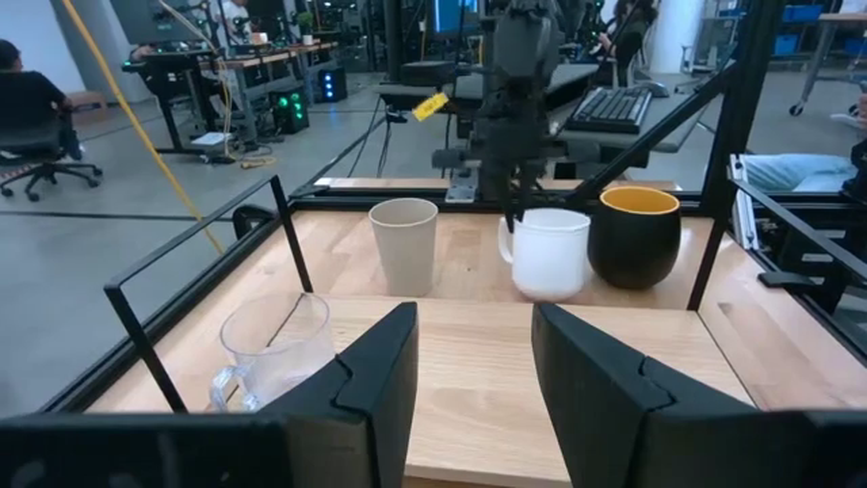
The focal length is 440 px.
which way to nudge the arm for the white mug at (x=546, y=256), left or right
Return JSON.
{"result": "right"}
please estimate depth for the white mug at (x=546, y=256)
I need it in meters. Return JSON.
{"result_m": 0.482}
